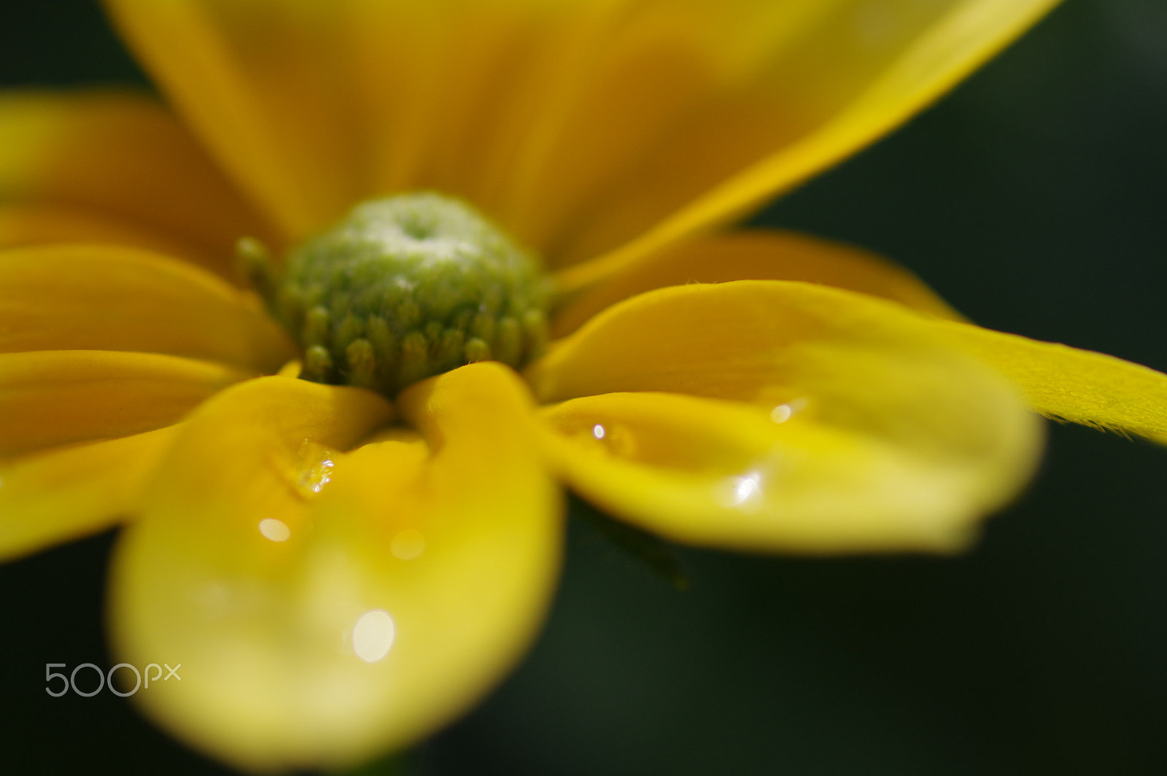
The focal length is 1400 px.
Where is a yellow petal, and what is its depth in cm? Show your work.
Position in the image: (785, 425)
Endpoints: (537, 390), (1038, 449)
Apparent size = √((1038 − 537)² + (449 − 390)²) = 504 px
True size ≈ 2.3 cm
Distance = focal length × true size / apparent size = 1400 × 2.3 / 504 = 6.4 cm
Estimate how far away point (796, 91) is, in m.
0.094
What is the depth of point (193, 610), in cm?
5.8
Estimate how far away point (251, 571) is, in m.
0.060
